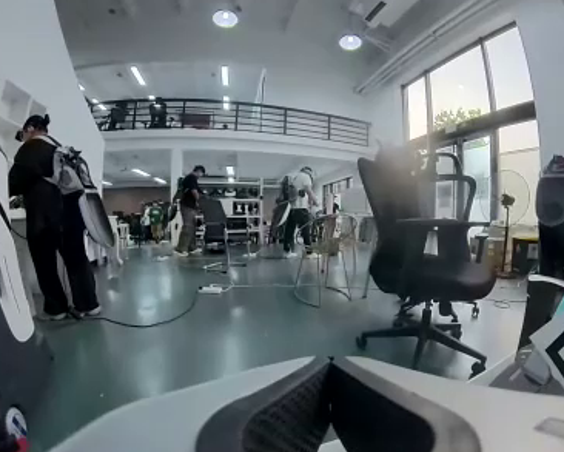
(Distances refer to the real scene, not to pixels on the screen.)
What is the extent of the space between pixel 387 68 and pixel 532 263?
5.34 metres

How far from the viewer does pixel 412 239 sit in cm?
83.5

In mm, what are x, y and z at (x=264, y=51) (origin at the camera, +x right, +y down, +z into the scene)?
(-587, -4417, 5301)

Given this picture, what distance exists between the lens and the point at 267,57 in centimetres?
537.8

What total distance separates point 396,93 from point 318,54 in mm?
2336

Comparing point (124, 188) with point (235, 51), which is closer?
point (235, 51)

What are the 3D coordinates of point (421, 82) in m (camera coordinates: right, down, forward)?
(3.284, -3.669, 4.671)

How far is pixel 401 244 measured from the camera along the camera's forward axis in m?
0.96

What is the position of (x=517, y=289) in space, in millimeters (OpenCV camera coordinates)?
(2523, 657, 1692)

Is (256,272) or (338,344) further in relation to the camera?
(256,272)

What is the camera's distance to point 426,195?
1290 mm

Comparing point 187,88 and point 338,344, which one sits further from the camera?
point 187,88

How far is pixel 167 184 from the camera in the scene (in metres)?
7.16

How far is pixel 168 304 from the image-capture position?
1.86m

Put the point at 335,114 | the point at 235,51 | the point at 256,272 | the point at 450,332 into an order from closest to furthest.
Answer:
1. the point at 450,332
2. the point at 256,272
3. the point at 235,51
4. the point at 335,114

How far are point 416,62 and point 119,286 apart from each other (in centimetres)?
711.6

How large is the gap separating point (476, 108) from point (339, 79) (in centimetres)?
369.8

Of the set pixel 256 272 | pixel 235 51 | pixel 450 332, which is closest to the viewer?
pixel 450 332

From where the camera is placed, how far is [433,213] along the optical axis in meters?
1.27

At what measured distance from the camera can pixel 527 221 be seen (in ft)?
7.92

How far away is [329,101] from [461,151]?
147.35 inches

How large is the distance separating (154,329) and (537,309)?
179.1 centimetres

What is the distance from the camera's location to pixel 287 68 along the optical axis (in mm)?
5546
